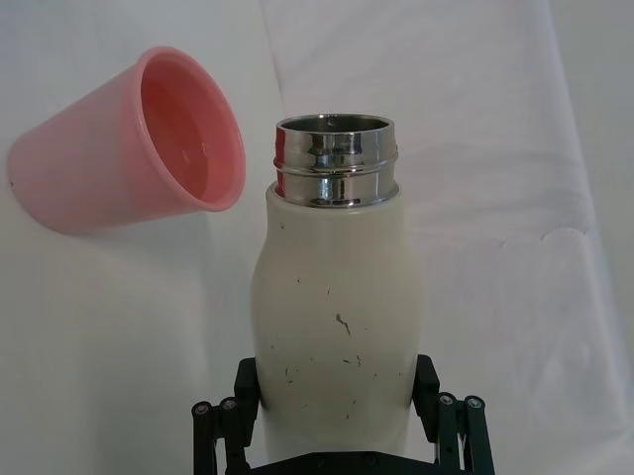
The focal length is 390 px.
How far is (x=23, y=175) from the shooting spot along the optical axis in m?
0.160

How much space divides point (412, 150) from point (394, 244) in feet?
1.091

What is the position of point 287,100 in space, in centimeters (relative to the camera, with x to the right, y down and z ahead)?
(-4.0, -17.7, 48.0)

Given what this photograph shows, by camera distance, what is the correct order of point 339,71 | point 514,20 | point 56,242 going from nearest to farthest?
point 56,242, point 514,20, point 339,71

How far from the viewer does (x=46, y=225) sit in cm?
17.5

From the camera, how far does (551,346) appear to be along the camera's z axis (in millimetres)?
399

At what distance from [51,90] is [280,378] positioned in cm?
18.2

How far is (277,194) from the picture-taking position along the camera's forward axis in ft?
0.408

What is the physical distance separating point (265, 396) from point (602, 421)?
40.5 cm

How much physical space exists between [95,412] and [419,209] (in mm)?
352

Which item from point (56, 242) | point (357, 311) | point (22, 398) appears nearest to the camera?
point (357, 311)

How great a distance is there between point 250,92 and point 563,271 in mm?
369

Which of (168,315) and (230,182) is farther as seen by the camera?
(168,315)

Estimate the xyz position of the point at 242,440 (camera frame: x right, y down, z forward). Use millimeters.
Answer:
(-28, 70, 138)

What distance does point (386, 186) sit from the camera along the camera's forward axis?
0.119 metres

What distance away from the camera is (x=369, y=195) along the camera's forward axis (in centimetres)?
11.5

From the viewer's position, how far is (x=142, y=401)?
204 mm

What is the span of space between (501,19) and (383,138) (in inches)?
14.60

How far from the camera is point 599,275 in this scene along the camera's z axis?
38.6 centimetres

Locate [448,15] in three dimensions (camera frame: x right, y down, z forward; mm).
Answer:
(133, -238, 402)

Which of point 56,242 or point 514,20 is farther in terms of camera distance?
point 514,20

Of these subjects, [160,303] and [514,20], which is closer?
[160,303]

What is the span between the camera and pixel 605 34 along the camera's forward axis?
0.390m
